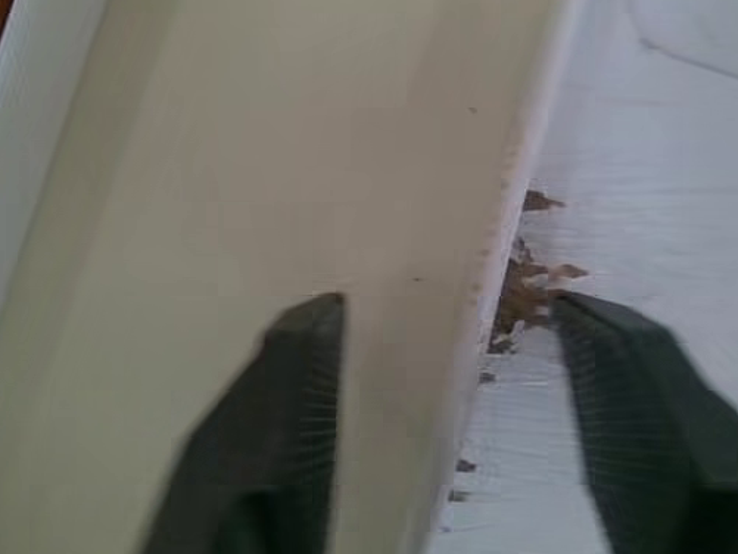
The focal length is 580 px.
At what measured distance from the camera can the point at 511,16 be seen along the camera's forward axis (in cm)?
11.0

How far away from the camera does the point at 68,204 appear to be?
116mm

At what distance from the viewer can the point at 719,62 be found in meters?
0.11

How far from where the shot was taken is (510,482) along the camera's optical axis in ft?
0.33

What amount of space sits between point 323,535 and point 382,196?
0.06 m

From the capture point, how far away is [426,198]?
4.31 inches

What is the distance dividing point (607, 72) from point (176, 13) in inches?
3.28

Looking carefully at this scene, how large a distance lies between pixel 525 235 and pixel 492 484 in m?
0.04

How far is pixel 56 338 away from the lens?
0.380ft

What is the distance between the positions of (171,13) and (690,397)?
4.27 inches

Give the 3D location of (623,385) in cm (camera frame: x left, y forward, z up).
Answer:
(-3.3, 7.3, -1.4)

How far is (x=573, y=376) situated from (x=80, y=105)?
4.14 inches

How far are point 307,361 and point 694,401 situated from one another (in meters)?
0.05

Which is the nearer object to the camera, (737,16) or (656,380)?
(656,380)

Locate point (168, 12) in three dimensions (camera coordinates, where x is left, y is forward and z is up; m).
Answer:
(0.038, 0.111, 0.050)

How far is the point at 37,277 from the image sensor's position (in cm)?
11.6

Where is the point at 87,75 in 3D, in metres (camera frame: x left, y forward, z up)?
(0.055, 0.115, 0.039)

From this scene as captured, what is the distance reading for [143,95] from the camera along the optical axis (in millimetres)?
114

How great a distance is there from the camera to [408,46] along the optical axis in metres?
0.11

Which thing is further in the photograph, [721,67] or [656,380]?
[721,67]
